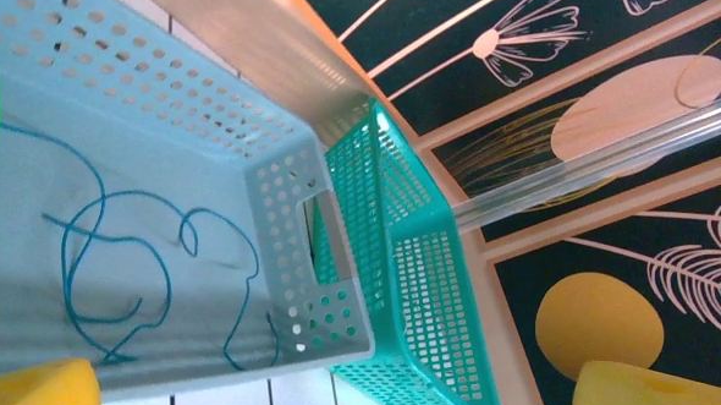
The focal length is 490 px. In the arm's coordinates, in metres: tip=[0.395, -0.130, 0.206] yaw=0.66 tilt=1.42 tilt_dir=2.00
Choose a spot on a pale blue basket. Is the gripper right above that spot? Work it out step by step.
Pale blue basket: at (94, 77)
Spot straight below the gripper: below the image
Offset right in the image ≈ -0.036 m
Offset up in the image ≈ 0.234 m
Image right, in the arm's axes = (cos(yaw), sin(yaw)) = (cos(0.66), sin(0.66)) = (0.790, 0.613)
Image up, in the arm's axes = (-sin(yaw), cos(yaw)) = (-0.613, 0.790)
Move = offset right × image right + offset up × image up = -0.036 × (0.790, 0.613) + 0.234 × (-0.613, 0.790) = (-0.172, 0.163) m
Goal = tip + move = (0.395, -0.130) + (-0.172, 0.163) = (0.223, 0.033) m
Length of the move = √((-0.172)² + 0.163²) = 0.237 m
Lined up (within 0.02 m)? 0.237 ≥ 0.02, so no
